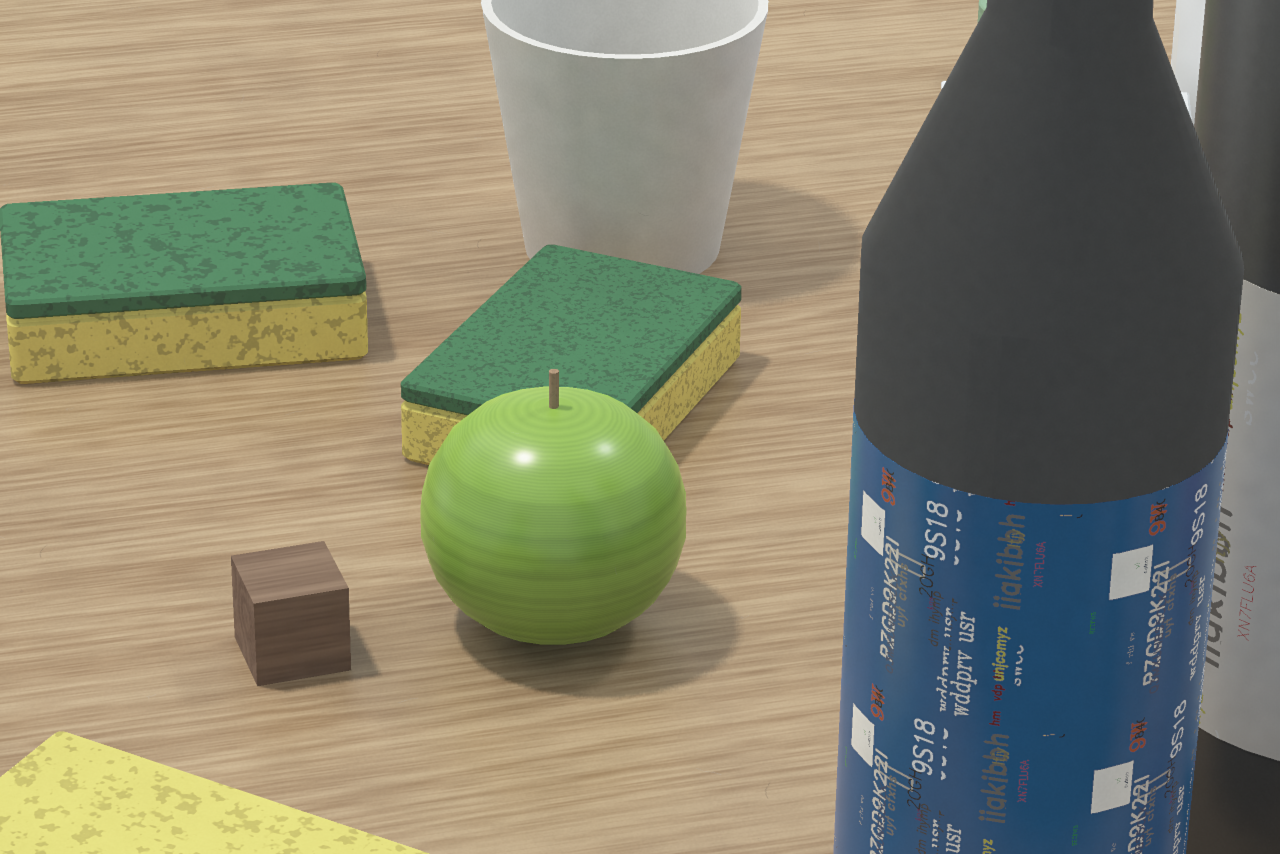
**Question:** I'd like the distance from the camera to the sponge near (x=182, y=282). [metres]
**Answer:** 1.075

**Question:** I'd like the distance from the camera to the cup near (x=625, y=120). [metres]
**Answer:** 1.098

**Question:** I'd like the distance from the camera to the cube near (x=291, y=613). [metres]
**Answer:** 0.931

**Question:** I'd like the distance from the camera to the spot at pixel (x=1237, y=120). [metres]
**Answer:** 0.787

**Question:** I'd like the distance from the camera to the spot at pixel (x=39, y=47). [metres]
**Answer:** 1.295

